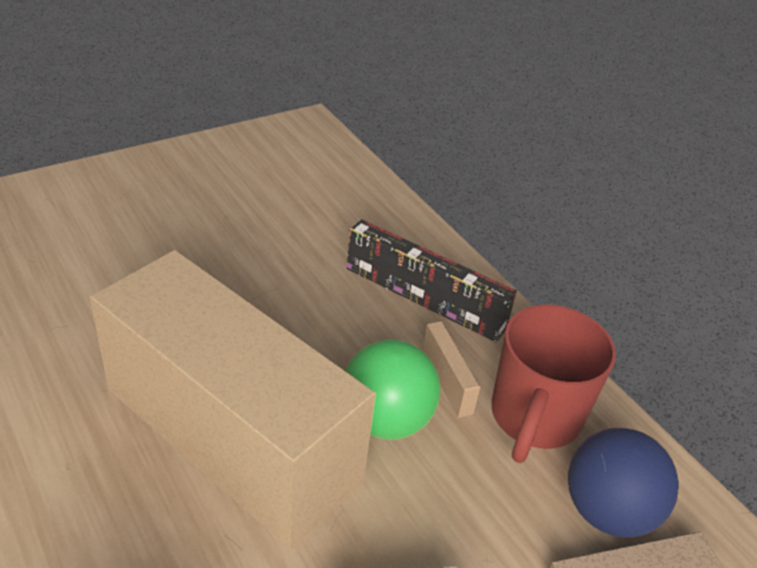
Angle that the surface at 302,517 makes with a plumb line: 0°
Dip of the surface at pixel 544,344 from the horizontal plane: 87°
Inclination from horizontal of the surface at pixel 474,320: 90°
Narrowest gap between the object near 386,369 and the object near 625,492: 92 mm
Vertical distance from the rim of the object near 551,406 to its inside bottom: 66 mm
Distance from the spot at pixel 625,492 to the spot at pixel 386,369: 161 mm
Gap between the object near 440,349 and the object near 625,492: 77 mm
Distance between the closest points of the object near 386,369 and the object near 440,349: 17 mm
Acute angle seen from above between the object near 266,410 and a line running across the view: 40°
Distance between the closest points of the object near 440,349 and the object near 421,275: 34 mm
